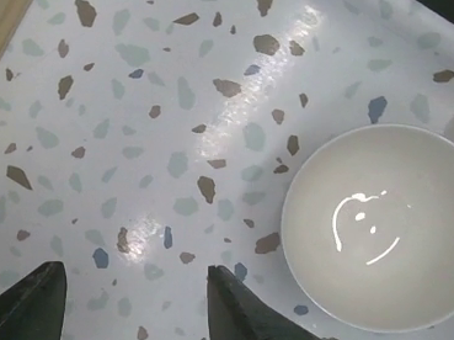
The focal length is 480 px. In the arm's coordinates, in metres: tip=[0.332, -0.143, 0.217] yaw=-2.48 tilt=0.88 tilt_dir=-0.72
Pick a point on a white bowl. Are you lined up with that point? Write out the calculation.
White bowl: pixel (390, 227)
Where the gripper would land, going straight down: (207, 232)
Error right in the picture: about 0.126 m
Error up in the picture: about 0.005 m
Picture right, in the arm's axes = (cos(yaw), sin(yaw)) = (cos(-2.48), sin(-2.48)) = (-0.789, -0.614)
Picture up, in the arm's axes = (-sin(yaw), cos(yaw)) = (0.614, -0.789)
Move = error right * picture right + error up * picture up = 0.126 * (-0.789, -0.614) + 0.005 * (0.614, -0.789) = (-0.096, -0.081) m
Target = tip + move = (0.332, -0.143) + (-0.096, -0.081) = (0.236, -0.224) m
Distance to move = sqrt((-0.096)^2 + (-0.081)^2) = 0.126 m
Lined up (within 0.02 m)? 0.126 >= 0.02, so no
